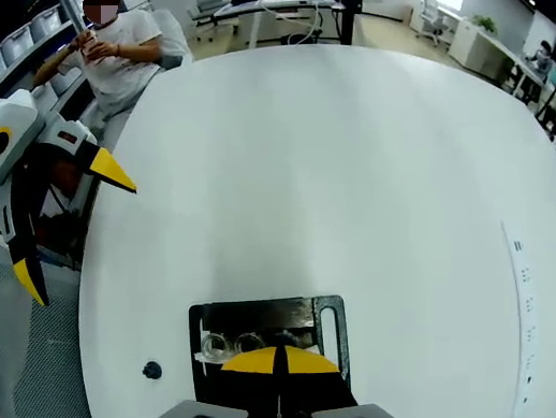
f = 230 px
Which is further into the scene, the surface at x=125, y=251 or the surface at x=173, y=113?
The surface at x=173, y=113, by depth.
Between the surface at x=199, y=170 and the surface at x=376, y=350, what's closest to the camera?
The surface at x=376, y=350 is nearer the lens.
The surface at x=286, y=130 or the surface at x=166, y=228, which one's closer?
The surface at x=166, y=228 sits closer.
Depth estimate for the surface at x=406, y=134, please.
Maybe 10.5 inches.
Could you work out the distance between the surface at x=173, y=113 and the surface at x=125, y=251?
Best guess: 9.3 inches.
